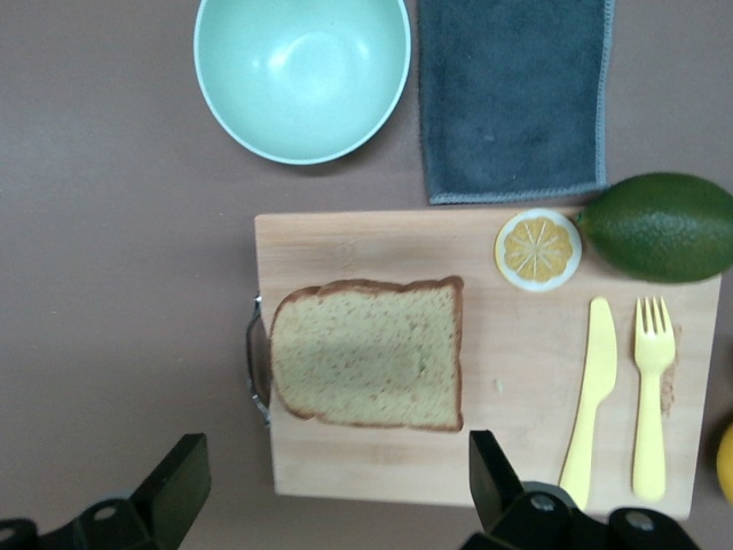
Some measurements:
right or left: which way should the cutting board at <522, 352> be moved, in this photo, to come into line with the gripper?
left
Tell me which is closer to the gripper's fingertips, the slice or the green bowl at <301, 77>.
slice
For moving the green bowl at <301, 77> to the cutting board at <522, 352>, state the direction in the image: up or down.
down
